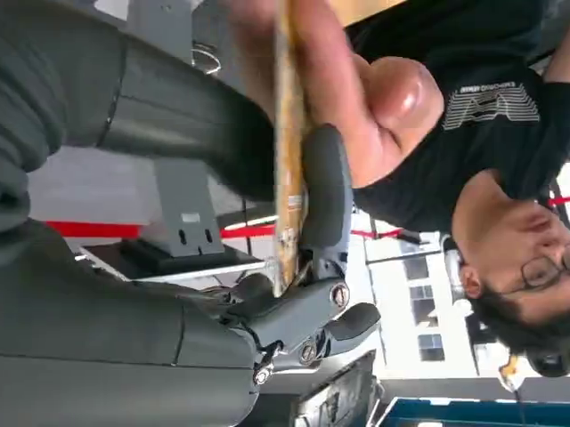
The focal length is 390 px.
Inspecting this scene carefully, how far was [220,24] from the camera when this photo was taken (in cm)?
166.4

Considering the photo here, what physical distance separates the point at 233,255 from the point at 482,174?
2.676 feet

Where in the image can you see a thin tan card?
[285,132]

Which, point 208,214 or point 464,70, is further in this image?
point 208,214

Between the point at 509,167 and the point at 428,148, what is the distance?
0.163 m

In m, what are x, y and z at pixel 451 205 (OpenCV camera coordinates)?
(0.312, -0.016, 0.712)

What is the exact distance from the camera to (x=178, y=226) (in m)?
1.184

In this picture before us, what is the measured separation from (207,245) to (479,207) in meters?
0.814

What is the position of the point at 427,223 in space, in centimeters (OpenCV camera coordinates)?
(27.8, 2.0, 74.5)

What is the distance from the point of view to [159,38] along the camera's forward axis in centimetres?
130.8

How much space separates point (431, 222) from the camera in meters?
0.740

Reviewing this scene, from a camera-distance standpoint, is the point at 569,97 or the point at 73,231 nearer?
the point at 569,97

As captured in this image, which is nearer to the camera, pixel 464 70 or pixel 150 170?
pixel 464 70

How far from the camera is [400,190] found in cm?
70.1

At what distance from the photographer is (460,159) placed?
0.701 m

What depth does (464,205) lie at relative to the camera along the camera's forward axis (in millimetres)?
699

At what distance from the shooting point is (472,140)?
70.3 centimetres

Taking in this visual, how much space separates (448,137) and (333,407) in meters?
2.407
